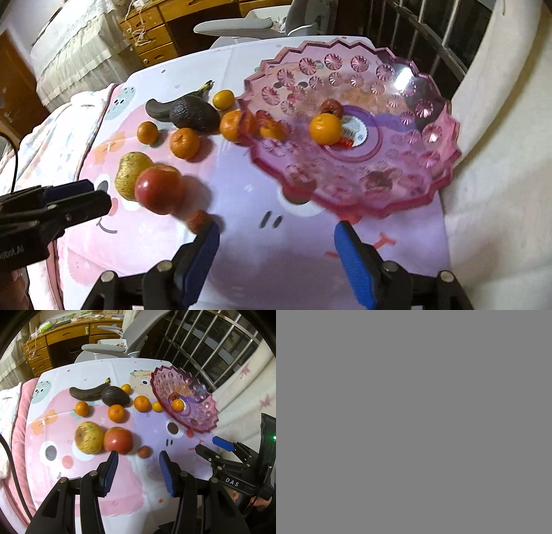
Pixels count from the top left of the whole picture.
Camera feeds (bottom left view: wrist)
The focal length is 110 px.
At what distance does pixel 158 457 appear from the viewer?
0.270 metres

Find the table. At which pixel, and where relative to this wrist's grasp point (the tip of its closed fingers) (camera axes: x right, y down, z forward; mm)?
(121, 366), offset (-67, -280, 251)

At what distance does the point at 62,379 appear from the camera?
11.82 inches

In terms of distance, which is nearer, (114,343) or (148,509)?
(148,509)

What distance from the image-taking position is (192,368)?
1.691 ft

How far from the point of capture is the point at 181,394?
38.8 centimetres

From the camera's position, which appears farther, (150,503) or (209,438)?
(209,438)

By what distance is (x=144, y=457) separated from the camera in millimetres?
245

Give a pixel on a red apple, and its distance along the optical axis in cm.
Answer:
[118,442], 20.0 cm

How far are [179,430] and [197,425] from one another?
0.060 meters

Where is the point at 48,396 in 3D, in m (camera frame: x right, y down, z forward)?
(-0.309, -0.107, 0.261)

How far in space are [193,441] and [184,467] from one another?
9.5 centimetres

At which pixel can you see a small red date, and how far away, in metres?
(144, 451), 0.241 metres

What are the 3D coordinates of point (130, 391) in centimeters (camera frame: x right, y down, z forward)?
(-2.4, -11.1, 31.8)

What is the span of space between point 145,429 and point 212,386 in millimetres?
440

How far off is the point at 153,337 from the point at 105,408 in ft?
2.935

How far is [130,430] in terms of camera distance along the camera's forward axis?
0.928 feet

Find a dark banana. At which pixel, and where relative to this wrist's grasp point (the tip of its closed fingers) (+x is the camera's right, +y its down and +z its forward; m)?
[88, 393], offset (-0.140, -0.129, 0.138)

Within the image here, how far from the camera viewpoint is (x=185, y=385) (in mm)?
384

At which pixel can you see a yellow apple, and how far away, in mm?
(88, 437), 194 mm

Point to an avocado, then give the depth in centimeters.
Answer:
[115, 396], 26.3 centimeters

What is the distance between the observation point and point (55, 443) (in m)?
0.218
